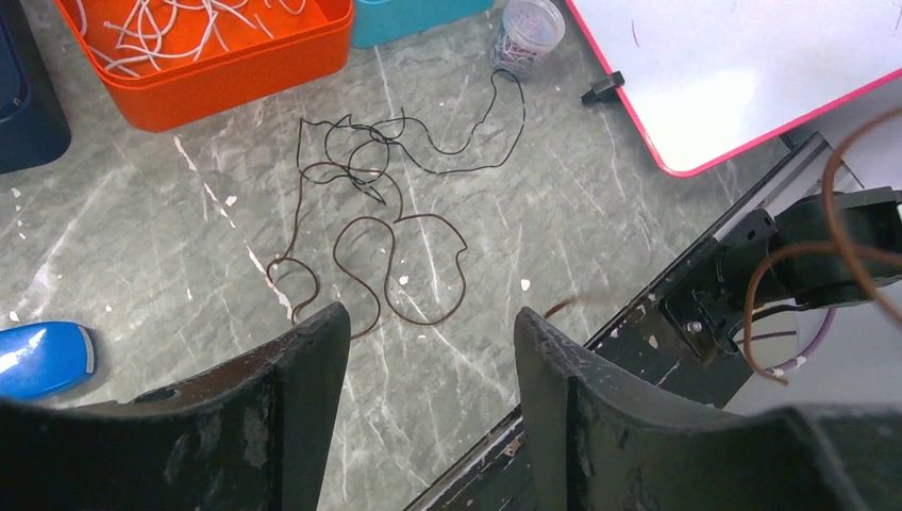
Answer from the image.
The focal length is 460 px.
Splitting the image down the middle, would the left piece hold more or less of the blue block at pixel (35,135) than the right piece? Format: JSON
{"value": "more"}
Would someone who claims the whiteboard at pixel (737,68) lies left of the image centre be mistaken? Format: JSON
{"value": "yes"}
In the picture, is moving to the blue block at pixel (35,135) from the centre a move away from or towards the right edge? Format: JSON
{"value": "away from"}
